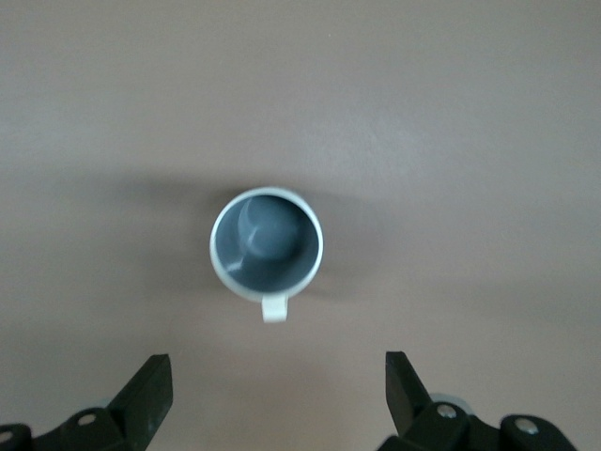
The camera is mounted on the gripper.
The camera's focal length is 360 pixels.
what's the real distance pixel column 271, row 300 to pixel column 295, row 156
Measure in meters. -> About 0.14 m
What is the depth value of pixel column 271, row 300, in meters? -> About 0.27 m
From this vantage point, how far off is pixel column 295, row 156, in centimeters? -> About 35 cm
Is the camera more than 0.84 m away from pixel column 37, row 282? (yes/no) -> No
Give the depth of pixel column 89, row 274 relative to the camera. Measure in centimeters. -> About 36 cm
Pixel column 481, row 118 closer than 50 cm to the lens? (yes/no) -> Yes
